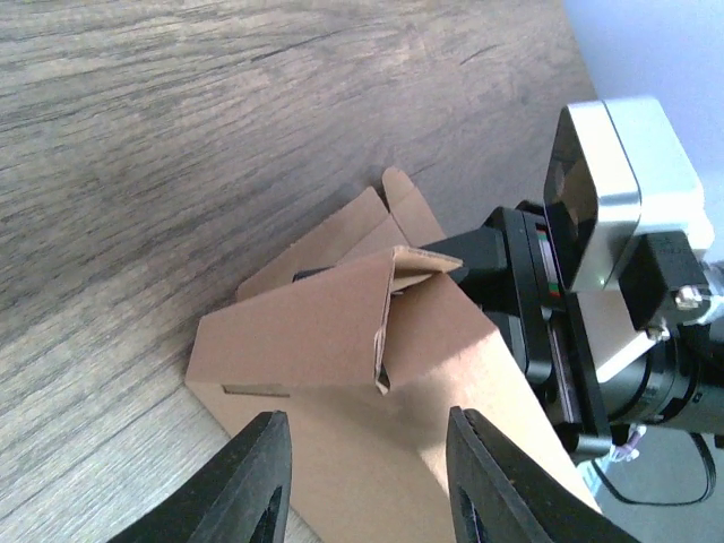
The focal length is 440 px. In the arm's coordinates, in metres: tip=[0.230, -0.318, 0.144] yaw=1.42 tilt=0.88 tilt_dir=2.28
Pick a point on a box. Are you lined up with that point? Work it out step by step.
Box: pixel (365, 347)
Where the gripper would land if it went straight down: (193, 400)
Error right in the image: about 0.002 m
Error up in the image: about 0.020 m
Image right, in the arm's axes = (cos(yaw), sin(yaw)) = (cos(1.42), sin(1.42)) = (0.150, 0.989)
Image up, in the arm's axes = (-sin(yaw), cos(yaw)) = (-0.989, 0.150)
Move = error right * image right + error up * image up = 0.002 * (0.150, 0.989) + 0.020 * (-0.989, 0.150) = (-0.019, 0.005) m
Goal = tip + move = (0.230, -0.318) + (-0.019, 0.005) = (0.211, -0.313) m
Distance to move = sqrt((-0.019)^2 + 0.005^2) = 0.01965 m
Lined up (within 0.02 m)? 0.01965 < 0.02, so yes
